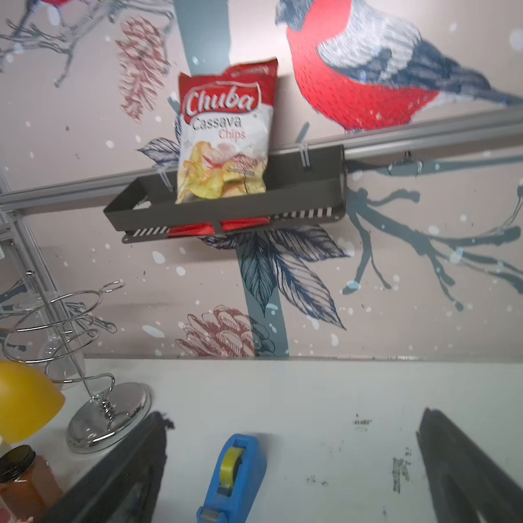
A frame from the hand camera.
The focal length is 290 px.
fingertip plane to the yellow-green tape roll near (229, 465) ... 18 centimetres
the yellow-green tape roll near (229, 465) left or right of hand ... left
